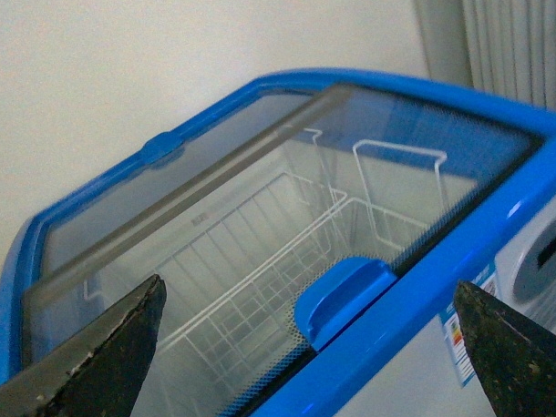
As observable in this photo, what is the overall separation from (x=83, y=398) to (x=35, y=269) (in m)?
0.466

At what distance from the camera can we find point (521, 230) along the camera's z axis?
0.283 metres

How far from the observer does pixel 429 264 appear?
259 mm

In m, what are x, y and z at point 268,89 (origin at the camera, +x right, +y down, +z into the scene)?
(-0.018, -0.224, 0.688)

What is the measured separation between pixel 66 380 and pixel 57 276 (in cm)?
40.8

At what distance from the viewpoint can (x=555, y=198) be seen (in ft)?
0.953

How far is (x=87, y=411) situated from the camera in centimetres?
6.6

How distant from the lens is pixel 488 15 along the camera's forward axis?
845 millimetres

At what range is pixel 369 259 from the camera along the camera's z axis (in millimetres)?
261

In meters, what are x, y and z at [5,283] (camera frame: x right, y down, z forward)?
(-0.318, 0.088, 0.418)

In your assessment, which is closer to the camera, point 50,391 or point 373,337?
point 50,391

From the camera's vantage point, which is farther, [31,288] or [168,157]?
[168,157]

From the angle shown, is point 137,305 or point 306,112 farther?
point 306,112

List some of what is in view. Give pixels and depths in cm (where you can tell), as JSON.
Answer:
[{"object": "label sticker", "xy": [460, 336]}, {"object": "blue handle", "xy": [344, 295], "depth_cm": 25.1}]

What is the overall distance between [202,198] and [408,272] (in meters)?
0.263

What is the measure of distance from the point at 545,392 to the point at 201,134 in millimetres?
614

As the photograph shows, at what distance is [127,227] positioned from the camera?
0.440 meters

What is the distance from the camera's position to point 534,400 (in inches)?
2.90
